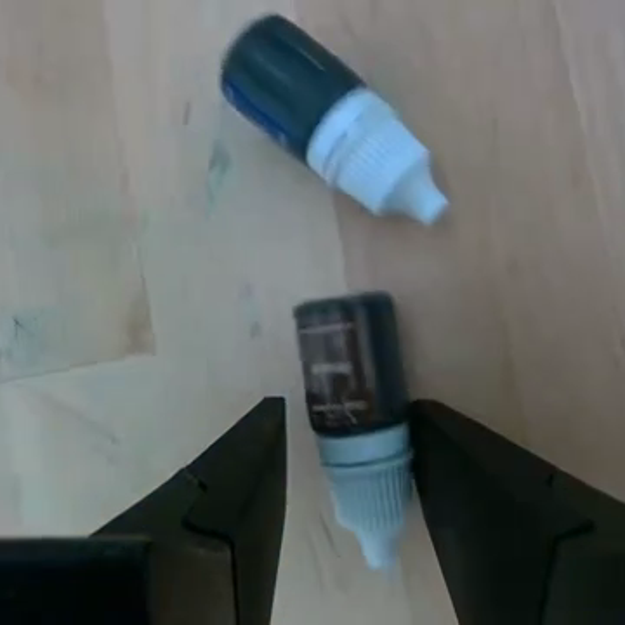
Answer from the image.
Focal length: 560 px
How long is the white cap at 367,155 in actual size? ~25 millimetres
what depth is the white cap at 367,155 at ~92 millimetres
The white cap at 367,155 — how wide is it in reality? ~14 millimetres
